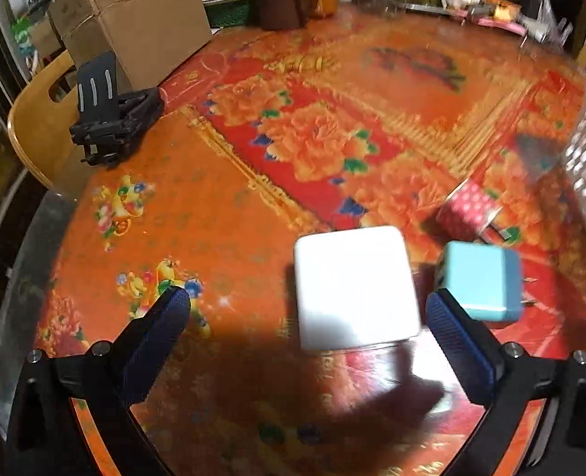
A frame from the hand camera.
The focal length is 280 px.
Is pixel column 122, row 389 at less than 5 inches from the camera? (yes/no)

Yes.

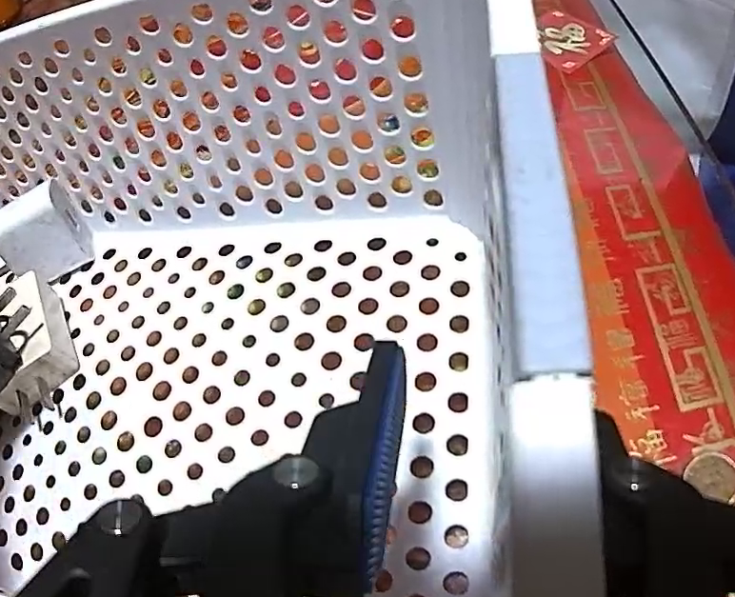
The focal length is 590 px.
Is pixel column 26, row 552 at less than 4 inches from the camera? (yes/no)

No.

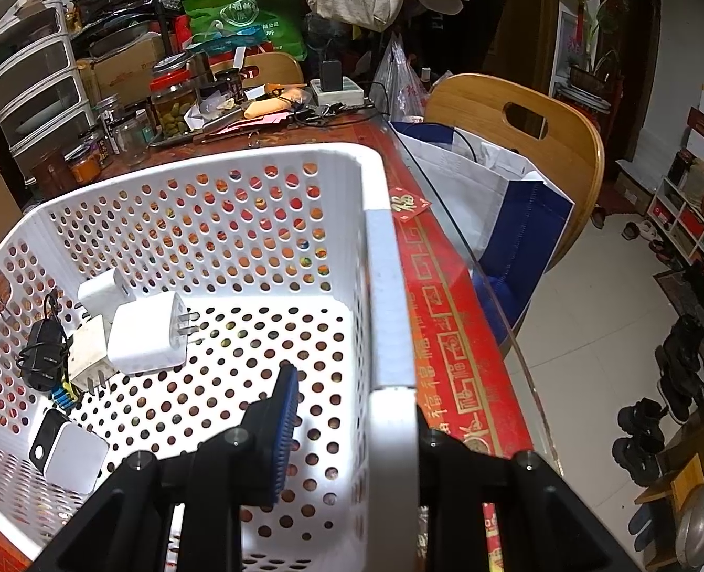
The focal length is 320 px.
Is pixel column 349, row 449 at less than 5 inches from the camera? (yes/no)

No.

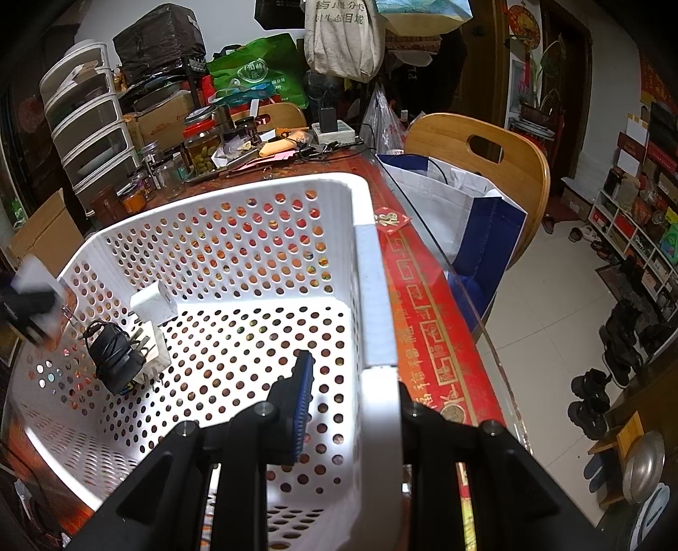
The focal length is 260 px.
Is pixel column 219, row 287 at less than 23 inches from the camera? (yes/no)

Yes.

